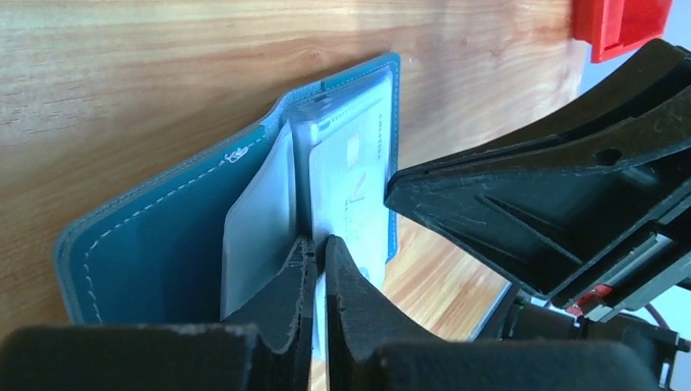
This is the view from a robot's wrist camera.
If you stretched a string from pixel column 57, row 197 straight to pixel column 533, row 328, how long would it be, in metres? 0.461
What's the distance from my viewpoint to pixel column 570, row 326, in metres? 0.448
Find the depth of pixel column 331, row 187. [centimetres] 14.3
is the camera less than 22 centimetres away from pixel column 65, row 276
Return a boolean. true
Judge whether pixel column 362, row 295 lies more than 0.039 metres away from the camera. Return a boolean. true
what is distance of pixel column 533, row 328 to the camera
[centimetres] 45.4
